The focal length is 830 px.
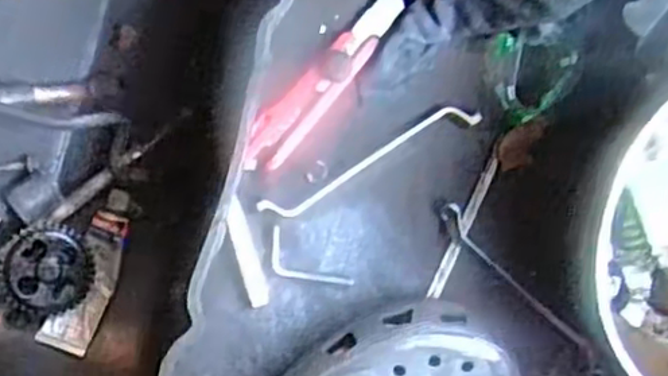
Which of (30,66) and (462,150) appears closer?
(30,66)

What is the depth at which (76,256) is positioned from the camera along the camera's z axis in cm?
54.1

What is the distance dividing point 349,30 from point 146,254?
218mm

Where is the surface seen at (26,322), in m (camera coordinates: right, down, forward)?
(-0.202, 0.088, 0.533)

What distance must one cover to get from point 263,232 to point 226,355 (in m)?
0.091

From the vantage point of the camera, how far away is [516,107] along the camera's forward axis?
621 millimetres

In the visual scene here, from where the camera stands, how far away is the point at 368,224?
0.622 metres

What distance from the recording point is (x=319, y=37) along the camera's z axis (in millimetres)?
609

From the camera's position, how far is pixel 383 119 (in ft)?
2.057

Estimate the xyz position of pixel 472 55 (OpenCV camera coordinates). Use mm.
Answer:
(104, -99, 638)

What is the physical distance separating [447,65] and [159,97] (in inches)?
8.74

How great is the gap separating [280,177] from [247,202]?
31mm

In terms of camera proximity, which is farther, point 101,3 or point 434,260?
point 434,260

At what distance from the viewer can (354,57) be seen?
0.607 m

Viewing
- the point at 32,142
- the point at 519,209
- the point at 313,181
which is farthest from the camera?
the point at 519,209

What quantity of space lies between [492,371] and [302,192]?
0.185m

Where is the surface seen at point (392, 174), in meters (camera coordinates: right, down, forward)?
(0.044, -0.010, 0.628)

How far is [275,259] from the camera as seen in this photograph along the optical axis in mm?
600

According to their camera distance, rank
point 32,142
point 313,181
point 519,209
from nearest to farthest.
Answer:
1. point 32,142
2. point 313,181
3. point 519,209

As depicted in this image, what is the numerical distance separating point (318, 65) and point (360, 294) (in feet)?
0.557

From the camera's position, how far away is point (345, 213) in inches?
24.31

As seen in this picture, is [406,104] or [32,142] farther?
[406,104]

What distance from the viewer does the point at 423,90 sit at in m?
0.638
